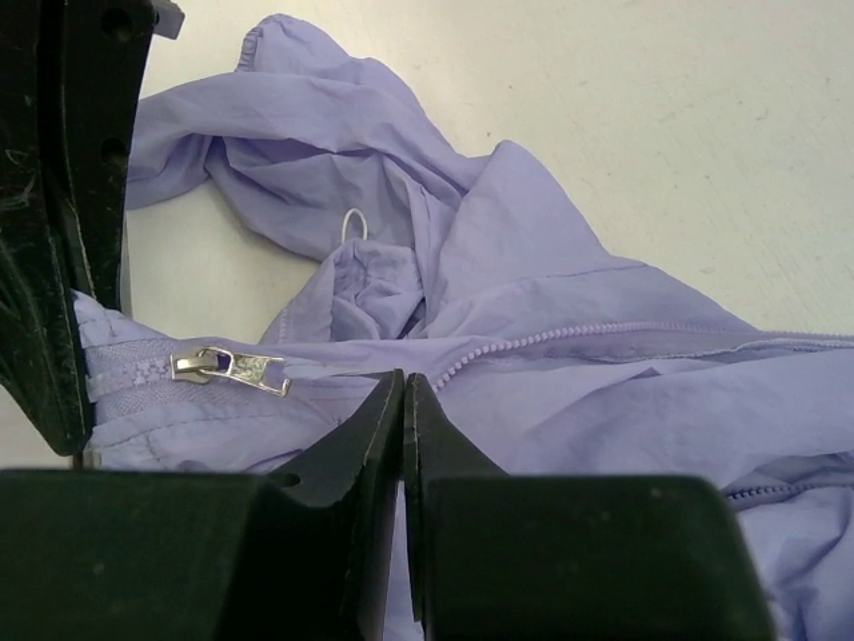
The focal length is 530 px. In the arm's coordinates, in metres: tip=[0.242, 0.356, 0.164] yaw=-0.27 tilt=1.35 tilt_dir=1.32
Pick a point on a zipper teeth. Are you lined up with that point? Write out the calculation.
Zipper teeth: at (611, 327)
Where the gripper would land if lowered vertically: (436, 479)
Offset right in the image ≈ 0.087 m
Offset up in the image ≈ 0.058 m
Image right, in the arm's axes = (cos(yaw), sin(yaw)) = (cos(-0.27), sin(-0.27)) = (0.964, -0.267)
Image up, in the arm's axes = (-sin(yaw), cos(yaw)) = (0.267, 0.964)
Move = offset right × image right + offset up × image up = 0.087 × (0.964, -0.267) + 0.058 × (0.267, 0.964) = (0.099, 0.033) m
Goal = tip + move = (0.242, 0.356) + (0.099, 0.033) = (0.341, 0.389) m
Length of the move = √(0.099² + 0.033²) = 0.104 m
Lined up (within 0.02 m)? 0.104 ≥ 0.02, so no
